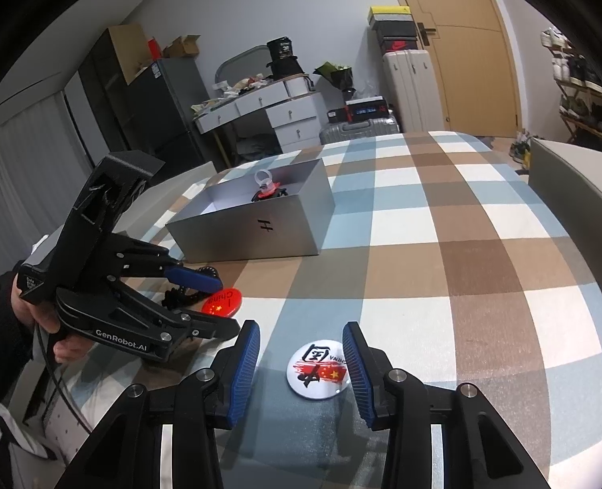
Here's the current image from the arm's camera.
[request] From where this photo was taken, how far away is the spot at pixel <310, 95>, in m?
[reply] 1.460 meters.
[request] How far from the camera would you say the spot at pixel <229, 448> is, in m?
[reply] 0.107 meters.
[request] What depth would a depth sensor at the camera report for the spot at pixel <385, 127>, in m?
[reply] 1.220 meters.
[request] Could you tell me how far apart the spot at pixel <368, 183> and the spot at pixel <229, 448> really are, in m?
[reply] 0.336 meters.
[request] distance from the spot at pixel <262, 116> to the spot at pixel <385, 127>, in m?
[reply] 1.226 meters.
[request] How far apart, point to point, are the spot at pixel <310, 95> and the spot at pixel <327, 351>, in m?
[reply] 1.707 meters.
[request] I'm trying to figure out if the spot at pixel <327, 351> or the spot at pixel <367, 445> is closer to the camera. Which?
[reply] The spot at pixel <367, 445>.
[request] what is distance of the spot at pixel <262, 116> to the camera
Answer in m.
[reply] 1.991 meters.
